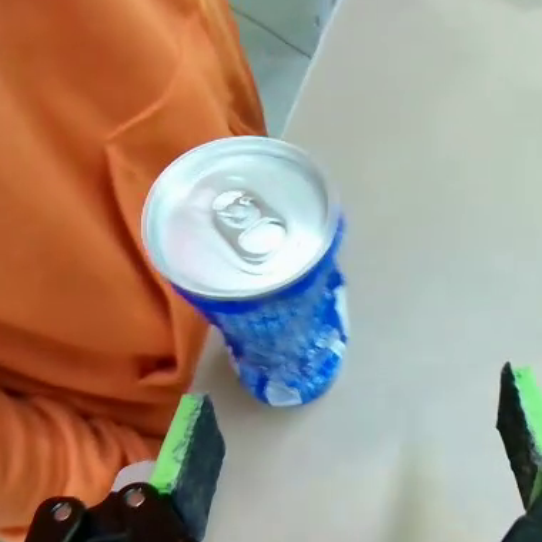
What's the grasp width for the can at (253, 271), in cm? 4.5
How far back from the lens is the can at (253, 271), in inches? 4.9
